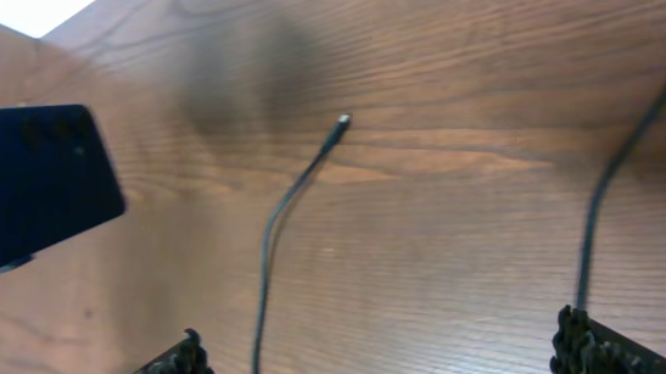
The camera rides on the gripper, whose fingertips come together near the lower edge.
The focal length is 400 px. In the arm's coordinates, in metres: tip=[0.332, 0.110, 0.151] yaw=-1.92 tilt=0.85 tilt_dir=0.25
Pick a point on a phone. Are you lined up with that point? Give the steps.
Phone: pixel (51, 190)
Where the gripper would land if lowered vertically: (519, 334)
Error right in the image ≈ -0.217 m
Error up in the image ≈ 0.078 m
Image right, in the arm's axes = (cos(yaw), sin(yaw)) = (cos(-1.92), sin(-1.92)) = (-0.342, -0.940)
Image up, in the arm's axes = (-sin(yaw), cos(yaw)) = (0.940, -0.342)
Move = error right * image right + error up * image up = -0.217 * (-0.342, -0.940) + 0.078 * (0.940, -0.342) = (0.148, 0.177) m
Goal = tip + move = (0.332, 0.110) + (0.148, 0.177) = (0.480, 0.287) m
Distance to move = sqrt(0.148^2 + 0.177^2) = 0.231 m
Lined up (within 0.02 m)? 0.231 >= 0.02, so no
